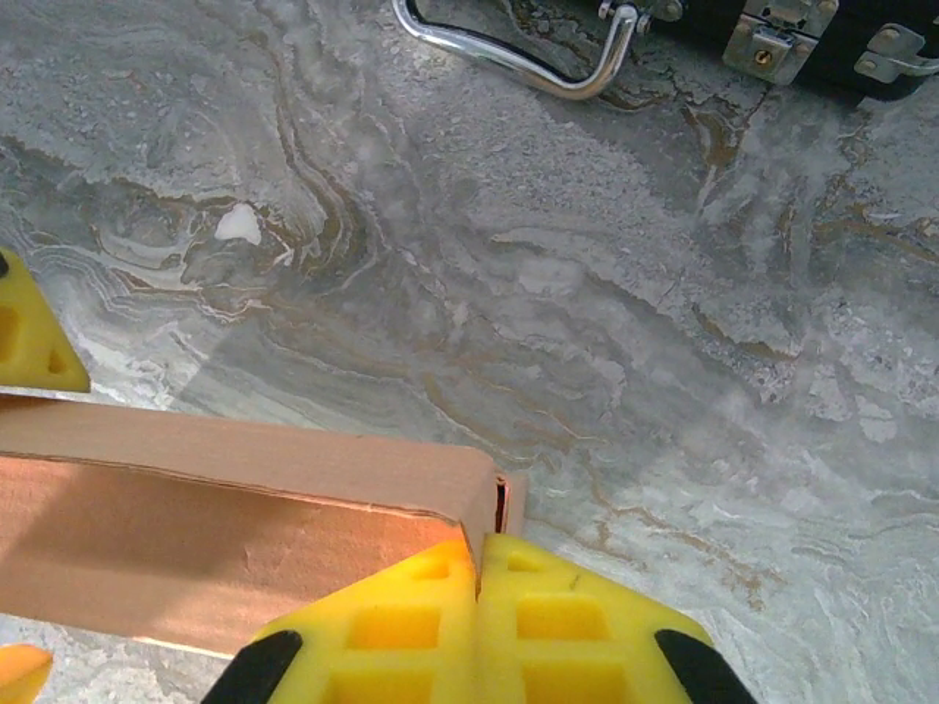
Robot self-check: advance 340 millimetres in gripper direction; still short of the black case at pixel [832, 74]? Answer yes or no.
no
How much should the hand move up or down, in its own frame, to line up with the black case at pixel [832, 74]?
up 76 millimetres
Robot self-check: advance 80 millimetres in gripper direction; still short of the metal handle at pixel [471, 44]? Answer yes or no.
yes
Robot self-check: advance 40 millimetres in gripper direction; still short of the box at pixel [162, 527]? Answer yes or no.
no
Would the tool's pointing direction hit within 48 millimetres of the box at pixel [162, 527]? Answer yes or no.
no
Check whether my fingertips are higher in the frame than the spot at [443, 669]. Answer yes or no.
yes
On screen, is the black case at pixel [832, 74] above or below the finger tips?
above
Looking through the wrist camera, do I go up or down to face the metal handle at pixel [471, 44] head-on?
up
